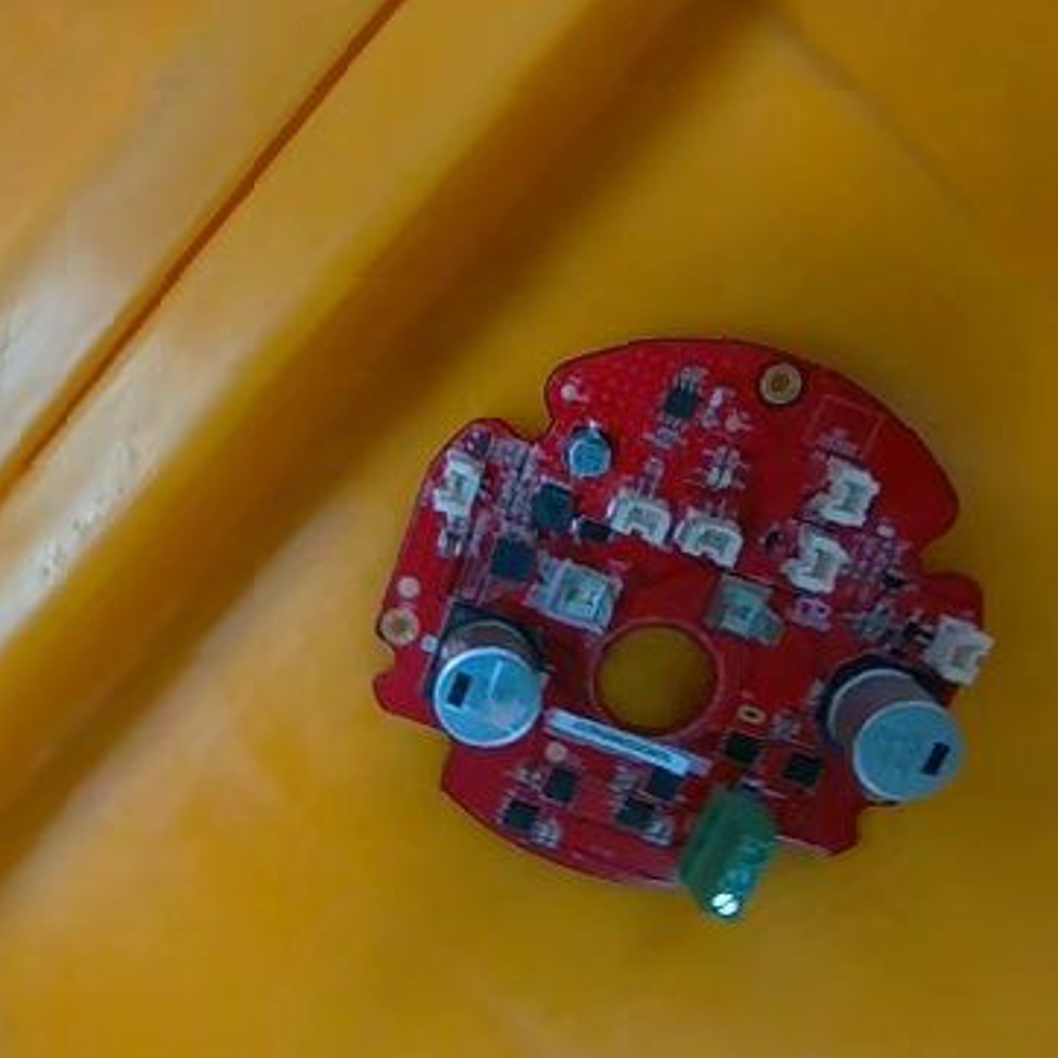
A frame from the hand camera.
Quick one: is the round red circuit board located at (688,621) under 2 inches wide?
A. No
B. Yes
A.

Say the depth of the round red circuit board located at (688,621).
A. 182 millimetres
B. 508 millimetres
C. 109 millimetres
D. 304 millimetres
A.

